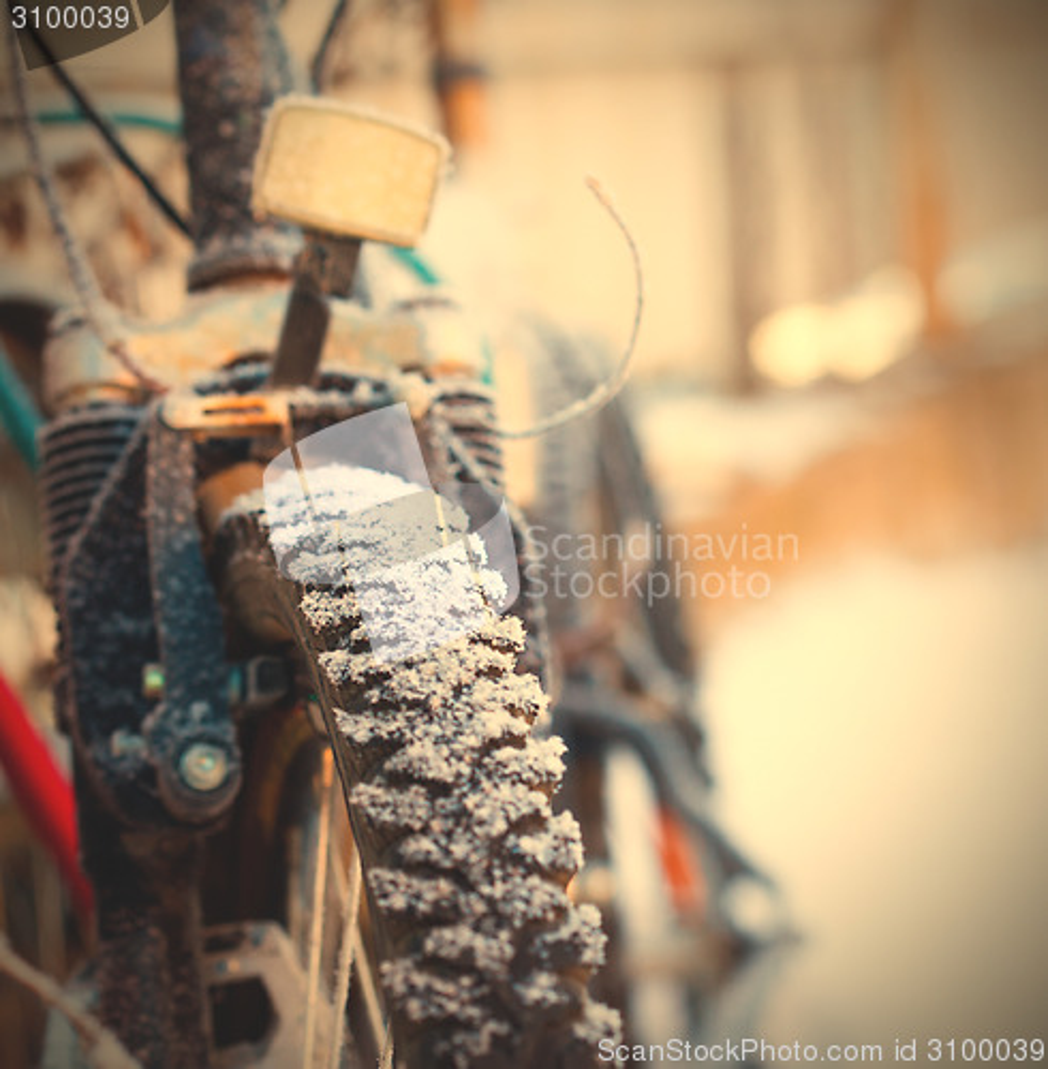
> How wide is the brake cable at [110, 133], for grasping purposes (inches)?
~0.2 inches.
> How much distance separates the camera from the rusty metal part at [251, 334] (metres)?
~0.479 metres.
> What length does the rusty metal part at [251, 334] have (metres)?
~0.140 metres.
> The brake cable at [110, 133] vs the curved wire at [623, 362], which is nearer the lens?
The curved wire.
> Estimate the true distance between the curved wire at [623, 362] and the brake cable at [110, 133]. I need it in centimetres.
~23.8 centimetres.
